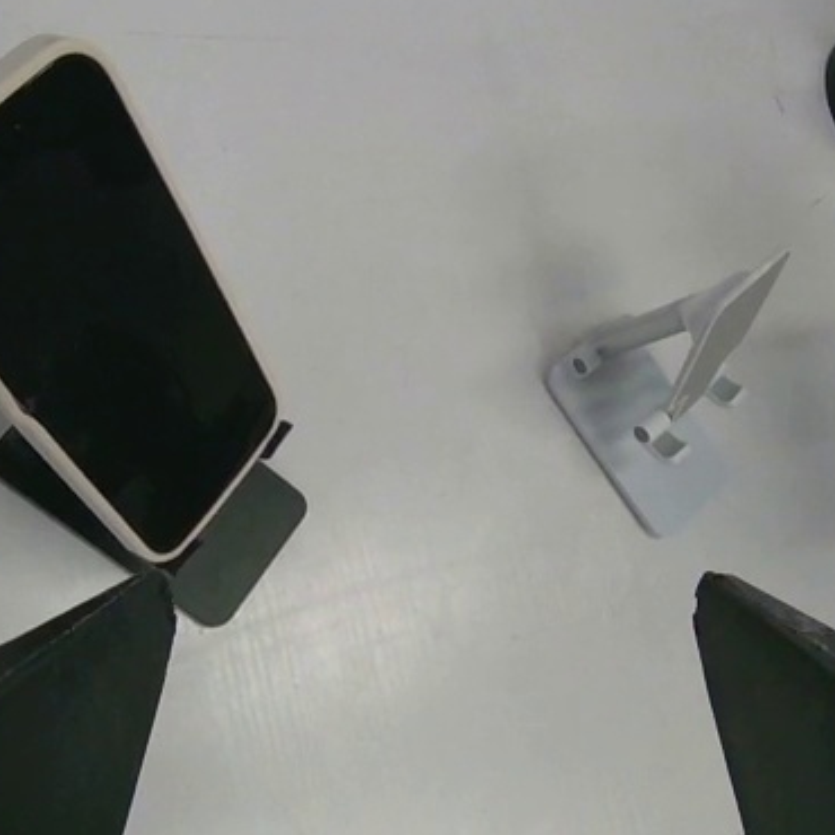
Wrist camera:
To protect a centred gripper from the black folding stand at (222, 567), on which side should a bumper pad go, right or left?
=> Left
Swinging the camera to the left, is the phone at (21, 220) lost from view later or earlier than the middle of the current shot?
=> Later
After a top-bottom mirror of this image, would the part of the black folding stand at (222, 567) sit in the right or left half?
=> Left
